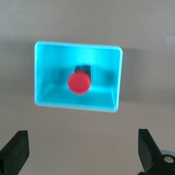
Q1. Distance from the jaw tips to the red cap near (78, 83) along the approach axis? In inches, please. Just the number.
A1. 5.5

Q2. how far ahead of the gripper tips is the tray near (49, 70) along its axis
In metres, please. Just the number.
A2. 0.202

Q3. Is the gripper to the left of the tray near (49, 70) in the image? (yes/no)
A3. no

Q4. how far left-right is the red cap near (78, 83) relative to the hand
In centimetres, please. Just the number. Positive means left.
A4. +1.8

